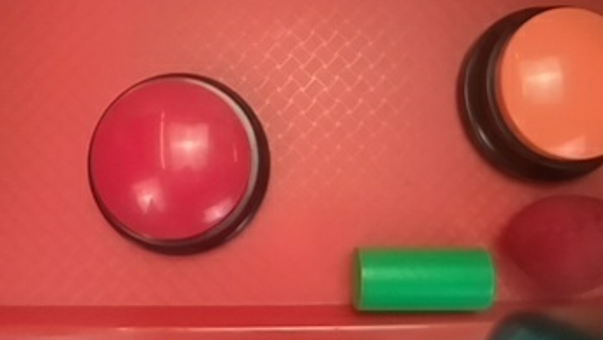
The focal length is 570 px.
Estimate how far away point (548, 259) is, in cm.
26.4
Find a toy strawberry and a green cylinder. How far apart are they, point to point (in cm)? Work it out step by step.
Toy strawberry: at (570, 243), depth ≈ 25.9 cm
Green cylinder: at (423, 278), depth ≈ 26.2 cm
Gap in the image plane ≈ 7.0 cm
Depth gap = 26.2 - 25.9 = 0.3 cm
Distance = √(gap in the image plane² + depth gap²) = √(7.0² + 0.3²) = 7.0 cm
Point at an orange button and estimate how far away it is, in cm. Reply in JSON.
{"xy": [567, 85], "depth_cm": 25.3}
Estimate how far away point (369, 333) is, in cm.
26.7
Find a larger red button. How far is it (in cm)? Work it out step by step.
Pixel: (168, 158)
Edges: (89, 164), (265, 164)
Apparent size = 265 - 89 = 176 px
Real size ≈ 7.9 cm
Distance = focal length · real size / apparent size = 570 · 7.9 / 176 = 25.6 cm
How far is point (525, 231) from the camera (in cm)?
27.2
